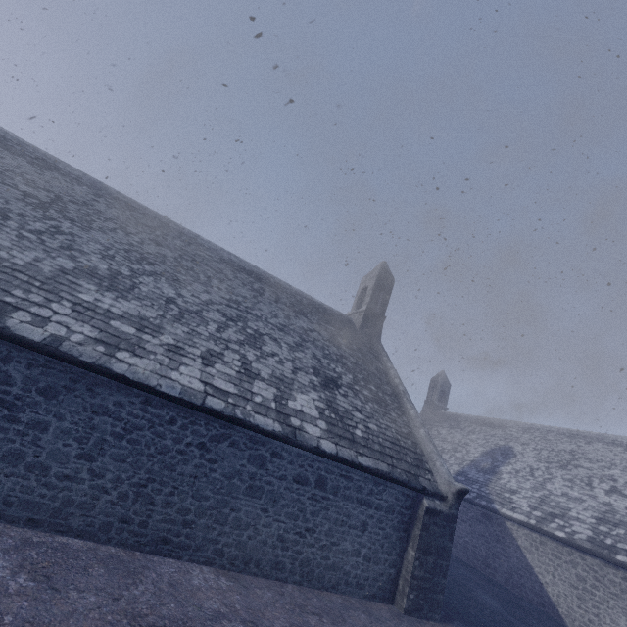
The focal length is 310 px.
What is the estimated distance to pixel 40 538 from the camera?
5324 mm

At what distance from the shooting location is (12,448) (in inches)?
218

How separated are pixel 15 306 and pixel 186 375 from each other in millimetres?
3489

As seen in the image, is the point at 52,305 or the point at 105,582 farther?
the point at 52,305

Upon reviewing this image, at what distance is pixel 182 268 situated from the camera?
10.9 metres

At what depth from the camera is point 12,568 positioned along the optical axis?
4457mm

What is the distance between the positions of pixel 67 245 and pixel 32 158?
20.7ft

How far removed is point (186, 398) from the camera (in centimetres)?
666

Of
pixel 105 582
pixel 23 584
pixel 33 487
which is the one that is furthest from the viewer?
pixel 33 487

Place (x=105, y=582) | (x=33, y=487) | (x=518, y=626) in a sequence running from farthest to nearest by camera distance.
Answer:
(x=518, y=626)
(x=33, y=487)
(x=105, y=582)

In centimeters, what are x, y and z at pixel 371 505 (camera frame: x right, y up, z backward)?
(153, -503, -823)

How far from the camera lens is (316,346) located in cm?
1187

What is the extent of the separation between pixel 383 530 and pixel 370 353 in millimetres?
7223

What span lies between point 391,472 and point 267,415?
3.80 m

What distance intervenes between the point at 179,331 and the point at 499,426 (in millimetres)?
24879

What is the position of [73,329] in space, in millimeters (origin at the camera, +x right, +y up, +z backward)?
(-4943, -334, -6469)

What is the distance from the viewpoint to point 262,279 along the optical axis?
46.5ft

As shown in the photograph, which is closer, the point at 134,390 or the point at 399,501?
the point at 134,390

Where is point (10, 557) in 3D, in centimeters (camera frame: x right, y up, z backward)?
(-449, -362, -464)

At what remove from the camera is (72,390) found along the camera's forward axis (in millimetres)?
6039

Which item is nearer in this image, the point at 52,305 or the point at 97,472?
the point at 97,472

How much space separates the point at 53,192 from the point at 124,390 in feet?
27.2

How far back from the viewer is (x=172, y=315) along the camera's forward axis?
337 inches
